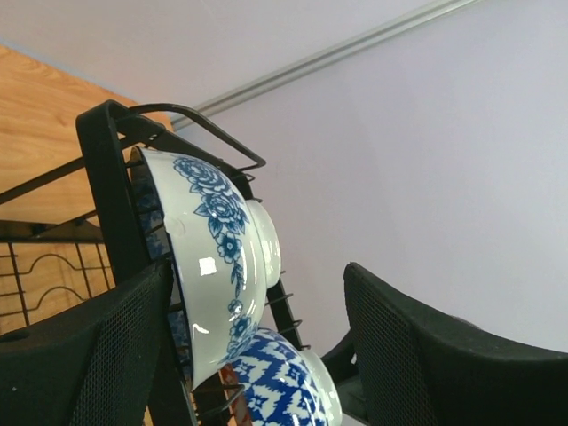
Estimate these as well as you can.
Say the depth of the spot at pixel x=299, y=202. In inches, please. About 36.4in.
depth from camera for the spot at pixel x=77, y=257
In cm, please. Roughly 44.7cm from the viewpoint.
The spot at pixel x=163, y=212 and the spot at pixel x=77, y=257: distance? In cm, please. Roughly 37.6cm.
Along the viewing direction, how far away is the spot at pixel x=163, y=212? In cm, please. Around 13.8cm.
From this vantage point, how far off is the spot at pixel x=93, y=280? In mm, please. 462mm, roughly.
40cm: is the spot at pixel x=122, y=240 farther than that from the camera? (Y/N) N
